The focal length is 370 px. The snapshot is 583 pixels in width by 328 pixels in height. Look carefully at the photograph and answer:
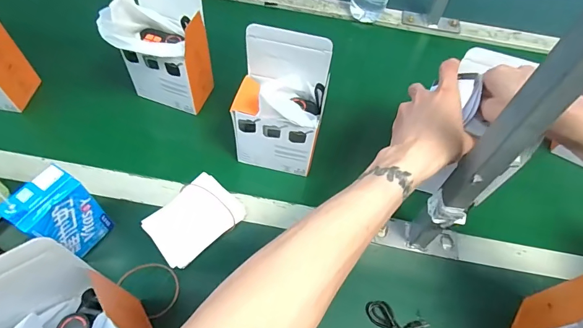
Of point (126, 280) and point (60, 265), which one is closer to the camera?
point (60, 265)

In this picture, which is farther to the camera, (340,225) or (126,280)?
(126,280)

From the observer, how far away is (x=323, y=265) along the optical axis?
0.862ft

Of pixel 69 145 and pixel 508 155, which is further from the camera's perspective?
pixel 69 145

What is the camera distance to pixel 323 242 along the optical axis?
271 millimetres

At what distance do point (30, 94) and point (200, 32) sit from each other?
0.274 m

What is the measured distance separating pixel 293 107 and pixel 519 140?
0.225 metres

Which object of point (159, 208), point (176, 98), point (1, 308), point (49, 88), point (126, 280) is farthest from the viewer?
point (49, 88)

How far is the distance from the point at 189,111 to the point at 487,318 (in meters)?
0.473

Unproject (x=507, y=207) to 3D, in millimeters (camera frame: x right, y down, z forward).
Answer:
(357, 72, 617)

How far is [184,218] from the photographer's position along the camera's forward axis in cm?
45.4

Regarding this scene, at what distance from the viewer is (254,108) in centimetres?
44.4

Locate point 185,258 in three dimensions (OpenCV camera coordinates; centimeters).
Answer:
(-12.4, 11.0, 43.7)

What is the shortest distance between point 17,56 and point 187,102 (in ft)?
0.739

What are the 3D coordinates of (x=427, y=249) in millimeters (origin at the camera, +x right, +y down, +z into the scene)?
(169, 106, 464)

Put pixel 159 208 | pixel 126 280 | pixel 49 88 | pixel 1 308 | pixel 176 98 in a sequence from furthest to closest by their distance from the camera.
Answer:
pixel 49 88, pixel 176 98, pixel 159 208, pixel 126 280, pixel 1 308

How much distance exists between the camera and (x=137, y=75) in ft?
1.732

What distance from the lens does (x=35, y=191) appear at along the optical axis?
1.165 ft

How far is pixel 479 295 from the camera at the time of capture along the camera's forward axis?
44.7 cm

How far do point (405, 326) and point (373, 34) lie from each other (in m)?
0.507

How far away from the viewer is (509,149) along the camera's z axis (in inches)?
11.36

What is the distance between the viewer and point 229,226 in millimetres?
457

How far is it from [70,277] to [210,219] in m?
0.180
